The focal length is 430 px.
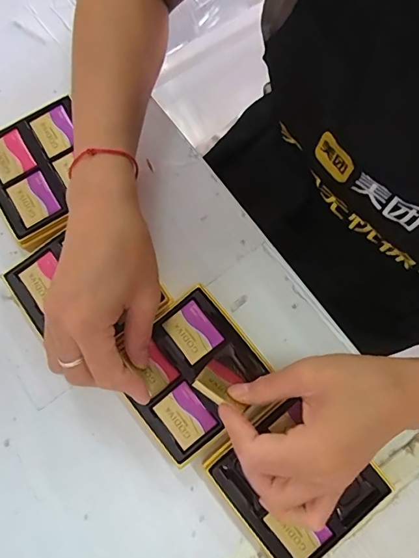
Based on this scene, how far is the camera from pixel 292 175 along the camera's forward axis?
0.442 metres

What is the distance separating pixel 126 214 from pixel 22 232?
12.0cm

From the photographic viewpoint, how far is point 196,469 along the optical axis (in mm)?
326

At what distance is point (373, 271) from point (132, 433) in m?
0.284

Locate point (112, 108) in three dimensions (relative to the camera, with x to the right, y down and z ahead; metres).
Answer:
(-0.063, -0.111, 0.278)

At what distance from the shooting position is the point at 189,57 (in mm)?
501

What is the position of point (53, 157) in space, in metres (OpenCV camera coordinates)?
(-0.126, -0.099, 0.348)

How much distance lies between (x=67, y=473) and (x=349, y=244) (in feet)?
1.081

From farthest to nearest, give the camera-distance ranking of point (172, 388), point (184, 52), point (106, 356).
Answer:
1. point (184, 52)
2. point (172, 388)
3. point (106, 356)

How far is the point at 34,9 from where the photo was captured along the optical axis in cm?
40.5

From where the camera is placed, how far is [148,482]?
33.3 cm

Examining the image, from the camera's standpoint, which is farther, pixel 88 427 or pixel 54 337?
pixel 88 427

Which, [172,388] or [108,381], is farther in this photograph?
[172,388]

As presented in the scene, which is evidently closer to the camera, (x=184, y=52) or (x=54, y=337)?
(x=54, y=337)

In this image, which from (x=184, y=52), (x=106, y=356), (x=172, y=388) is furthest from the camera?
(x=184, y=52)

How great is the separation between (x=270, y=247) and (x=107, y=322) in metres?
0.163

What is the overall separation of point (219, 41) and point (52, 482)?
0.490 meters

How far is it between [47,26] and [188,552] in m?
0.471

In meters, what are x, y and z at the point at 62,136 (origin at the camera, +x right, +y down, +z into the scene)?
(-0.121, -0.117, 0.351)

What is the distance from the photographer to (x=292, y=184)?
44.0cm

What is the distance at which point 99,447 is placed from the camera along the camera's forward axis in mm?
338

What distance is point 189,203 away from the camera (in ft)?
1.204

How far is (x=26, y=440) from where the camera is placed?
0.339m
